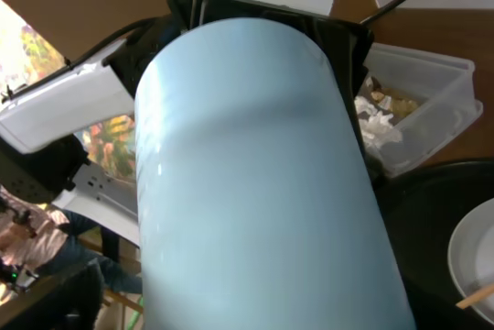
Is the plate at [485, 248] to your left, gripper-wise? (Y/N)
N.

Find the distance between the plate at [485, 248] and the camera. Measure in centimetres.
36.2

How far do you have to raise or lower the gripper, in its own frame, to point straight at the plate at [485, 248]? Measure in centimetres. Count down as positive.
17.4

